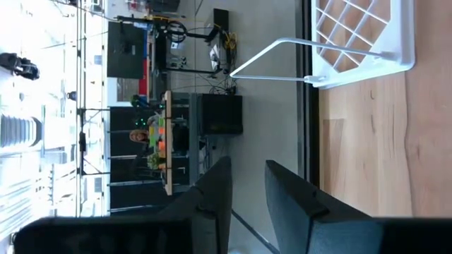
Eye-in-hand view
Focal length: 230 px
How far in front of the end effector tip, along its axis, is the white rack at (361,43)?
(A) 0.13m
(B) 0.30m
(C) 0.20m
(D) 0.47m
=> C
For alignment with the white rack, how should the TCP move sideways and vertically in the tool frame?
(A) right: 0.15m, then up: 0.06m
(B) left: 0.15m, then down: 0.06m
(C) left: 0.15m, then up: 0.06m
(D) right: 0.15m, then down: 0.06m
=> A
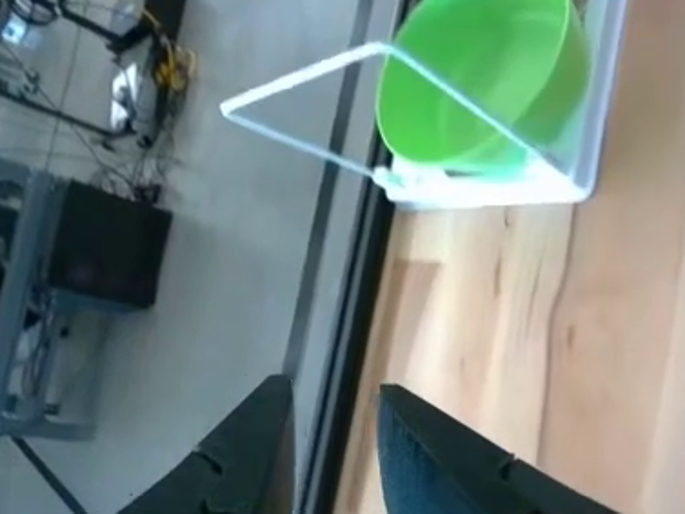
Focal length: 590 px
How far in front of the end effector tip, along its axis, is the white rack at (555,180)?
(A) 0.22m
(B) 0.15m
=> A
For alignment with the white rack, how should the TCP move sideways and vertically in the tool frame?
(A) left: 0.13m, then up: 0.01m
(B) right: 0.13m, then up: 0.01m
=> B
